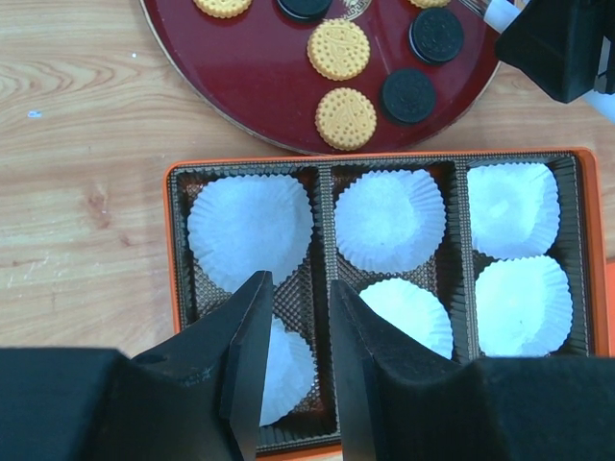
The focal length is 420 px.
### Based on this photo, does the end effector appear right of the golden cookie seen at (x=337, y=42)? Format: JSON
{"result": false}

### Left or right: which way does the black cookie seen at (x=436, y=31) travel to reach the golden cookie seen at (x=337, y=42) in this shot? Format: JSON
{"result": "left"}

### Which side of the jaws is the dark red plate seen at (x=238, y=57) on in the picture, left or right? Format: JSON
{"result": "left"}

